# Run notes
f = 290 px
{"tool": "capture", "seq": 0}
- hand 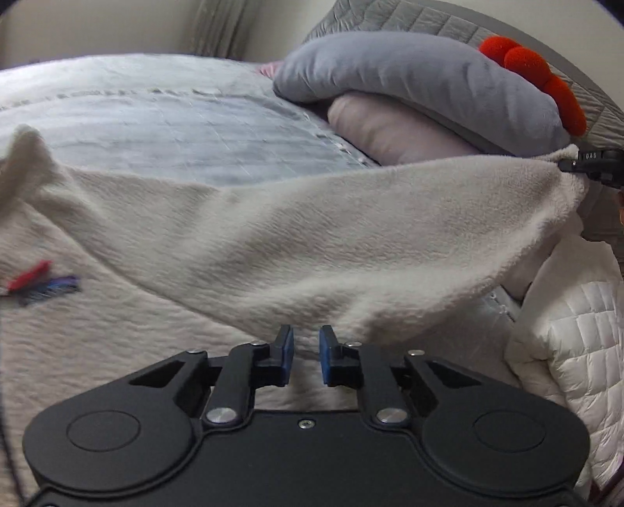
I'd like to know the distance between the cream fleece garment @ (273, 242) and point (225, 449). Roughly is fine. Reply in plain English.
Roughly 15 centimetres in a straight line.

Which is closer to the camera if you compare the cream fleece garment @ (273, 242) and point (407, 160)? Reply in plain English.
The cream fleece garment @ (273, 242) is in front.

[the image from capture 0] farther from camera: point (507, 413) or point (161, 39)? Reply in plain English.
Point (161, 39) is farther.

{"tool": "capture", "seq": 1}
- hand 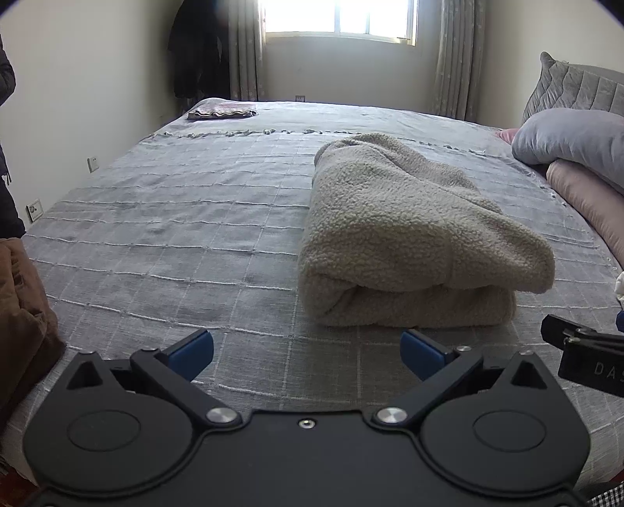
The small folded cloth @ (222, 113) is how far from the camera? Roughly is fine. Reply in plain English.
Maybe 110 centimetres.

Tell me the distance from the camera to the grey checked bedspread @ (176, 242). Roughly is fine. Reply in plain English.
Depth: 42 centimetres.

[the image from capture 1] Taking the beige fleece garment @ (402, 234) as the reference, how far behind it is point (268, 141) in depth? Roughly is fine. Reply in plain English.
That's about 58 centimetres.

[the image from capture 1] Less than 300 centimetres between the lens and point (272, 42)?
Yes.

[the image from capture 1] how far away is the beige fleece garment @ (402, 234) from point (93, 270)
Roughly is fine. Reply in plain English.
About 43 centimetres apart.

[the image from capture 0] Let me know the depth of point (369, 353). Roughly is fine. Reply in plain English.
It's about 10 centimetres away.

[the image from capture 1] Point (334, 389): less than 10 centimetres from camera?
No.

